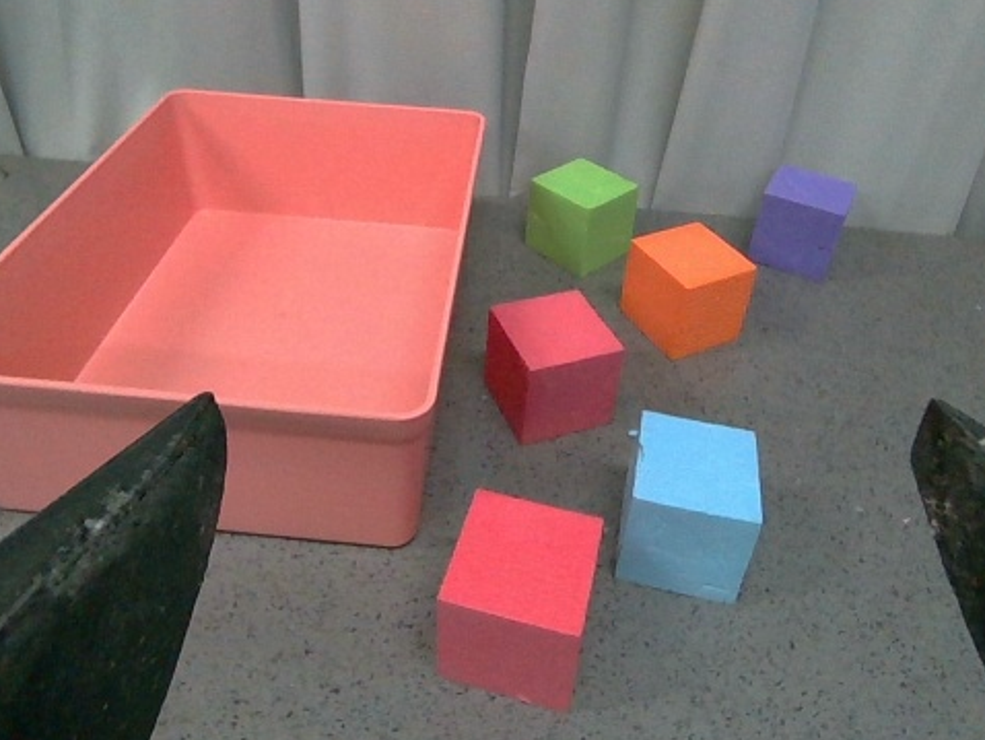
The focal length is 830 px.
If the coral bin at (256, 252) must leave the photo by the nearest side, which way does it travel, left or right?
left
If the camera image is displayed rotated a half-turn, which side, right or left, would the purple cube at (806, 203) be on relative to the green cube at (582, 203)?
left
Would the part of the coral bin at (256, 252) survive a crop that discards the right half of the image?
yes
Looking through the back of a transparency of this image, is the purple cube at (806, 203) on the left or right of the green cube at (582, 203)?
left
